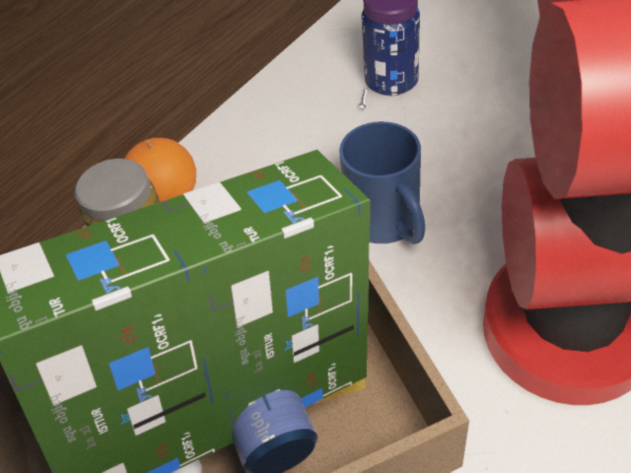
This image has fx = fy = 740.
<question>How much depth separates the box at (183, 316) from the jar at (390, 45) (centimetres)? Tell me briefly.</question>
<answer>Estimated 34 centimeters.</answer>
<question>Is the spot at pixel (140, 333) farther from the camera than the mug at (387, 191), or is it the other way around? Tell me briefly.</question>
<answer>The mug at (387, 191) is more distant.</answer>
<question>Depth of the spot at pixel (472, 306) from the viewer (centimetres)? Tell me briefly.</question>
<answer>Its depth is about 62 centimeters.</answer>
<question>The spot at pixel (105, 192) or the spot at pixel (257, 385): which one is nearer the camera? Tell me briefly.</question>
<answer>That's the spot at pixel (257, 385).</answer>
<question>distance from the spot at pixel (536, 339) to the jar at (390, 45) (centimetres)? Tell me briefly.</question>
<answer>35 centimeters</answer>
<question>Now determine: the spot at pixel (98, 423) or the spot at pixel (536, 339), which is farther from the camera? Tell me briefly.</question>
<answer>It's the spot at pixel (536, 339).</answer>
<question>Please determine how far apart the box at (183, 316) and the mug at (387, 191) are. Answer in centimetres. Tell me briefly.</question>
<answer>Estimated: 26 centimeters.</answer>
